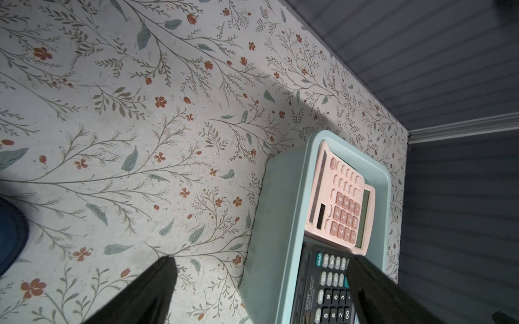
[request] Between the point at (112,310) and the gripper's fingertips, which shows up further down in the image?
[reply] In the image, the point at (112,310) appears further down.
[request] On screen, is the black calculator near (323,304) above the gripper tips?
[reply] No.
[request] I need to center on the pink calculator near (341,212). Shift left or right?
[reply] Right, as far as I can tell.
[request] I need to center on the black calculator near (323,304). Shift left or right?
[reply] Right, as far as I can tell.
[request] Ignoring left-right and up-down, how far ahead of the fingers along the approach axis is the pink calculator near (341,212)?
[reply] 0.155 metres ahead.
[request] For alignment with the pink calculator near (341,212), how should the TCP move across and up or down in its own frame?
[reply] Move 0.128 metres to the right and 0.104 metres down.
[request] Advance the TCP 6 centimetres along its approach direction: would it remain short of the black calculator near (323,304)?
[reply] yes
